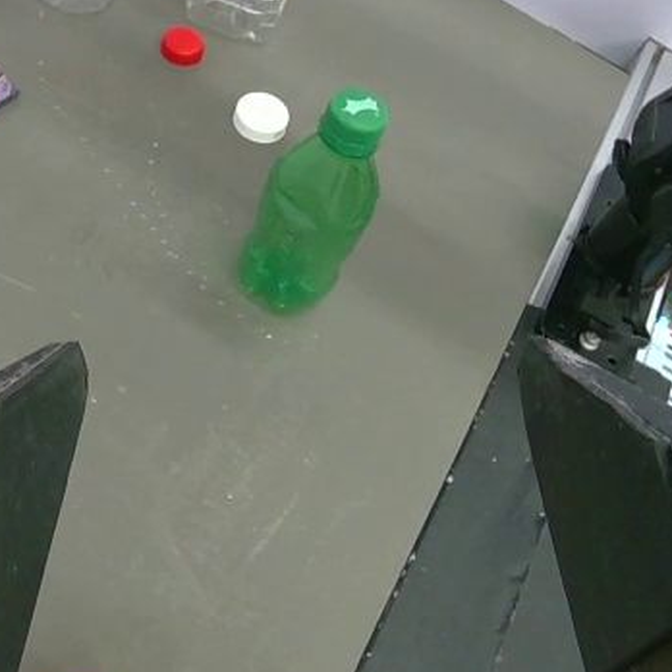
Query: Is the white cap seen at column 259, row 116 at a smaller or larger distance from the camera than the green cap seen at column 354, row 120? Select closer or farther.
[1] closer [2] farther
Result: [2] farther
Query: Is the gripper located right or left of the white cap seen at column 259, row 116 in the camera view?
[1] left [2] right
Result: [2] right
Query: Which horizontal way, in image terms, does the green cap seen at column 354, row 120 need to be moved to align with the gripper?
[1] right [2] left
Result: [2] left
